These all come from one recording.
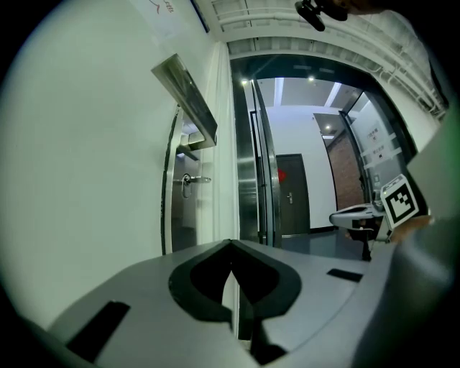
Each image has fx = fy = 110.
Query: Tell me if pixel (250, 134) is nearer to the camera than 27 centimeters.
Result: no
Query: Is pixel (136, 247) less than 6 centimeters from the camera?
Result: no
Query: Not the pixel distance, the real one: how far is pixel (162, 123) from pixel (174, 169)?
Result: 7.0 centimeters
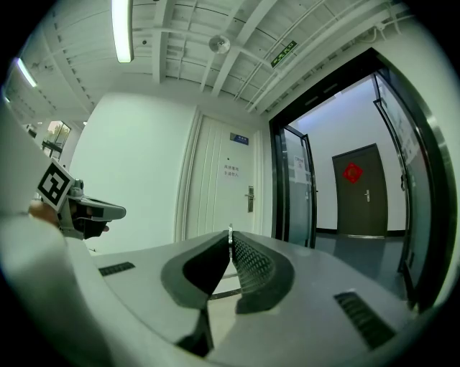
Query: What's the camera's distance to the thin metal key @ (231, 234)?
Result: 10.0 centimeters
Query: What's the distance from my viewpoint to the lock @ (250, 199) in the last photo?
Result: 137.5 centimeters
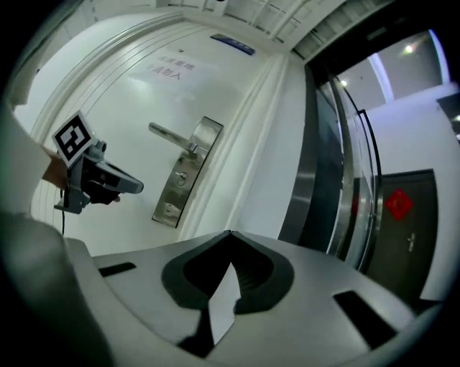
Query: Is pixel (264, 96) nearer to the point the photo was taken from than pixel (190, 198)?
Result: no
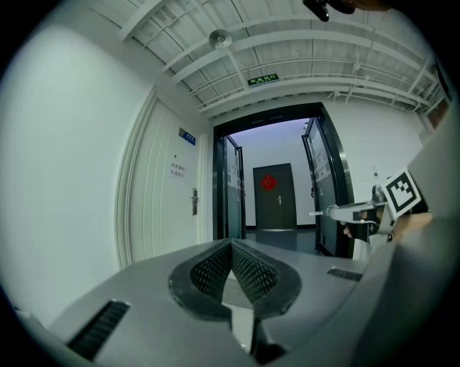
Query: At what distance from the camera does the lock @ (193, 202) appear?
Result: 130.5 centimeters
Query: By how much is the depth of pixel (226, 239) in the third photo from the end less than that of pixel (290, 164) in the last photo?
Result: 358.7 centimeters
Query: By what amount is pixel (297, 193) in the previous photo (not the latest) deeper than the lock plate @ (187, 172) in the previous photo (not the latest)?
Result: 7.1 centimeters
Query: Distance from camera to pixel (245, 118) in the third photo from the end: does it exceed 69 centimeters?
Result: yes
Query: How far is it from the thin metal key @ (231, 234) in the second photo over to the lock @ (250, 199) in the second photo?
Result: 131.4 centimeters
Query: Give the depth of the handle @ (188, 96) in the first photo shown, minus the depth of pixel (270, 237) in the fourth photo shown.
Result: -285.6 centimeters
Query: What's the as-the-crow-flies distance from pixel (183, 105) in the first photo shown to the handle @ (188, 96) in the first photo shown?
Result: 1.1 centimeters
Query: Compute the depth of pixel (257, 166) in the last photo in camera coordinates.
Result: 417.4 centimeters
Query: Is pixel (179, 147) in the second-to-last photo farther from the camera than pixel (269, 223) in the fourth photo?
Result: no
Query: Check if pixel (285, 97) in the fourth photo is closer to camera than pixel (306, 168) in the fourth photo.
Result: yes
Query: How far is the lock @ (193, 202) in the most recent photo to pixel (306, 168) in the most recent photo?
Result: 400.2 centimeters
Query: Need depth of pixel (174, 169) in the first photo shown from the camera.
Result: 14.0 centimeters
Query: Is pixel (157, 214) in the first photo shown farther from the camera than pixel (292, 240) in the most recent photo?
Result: no
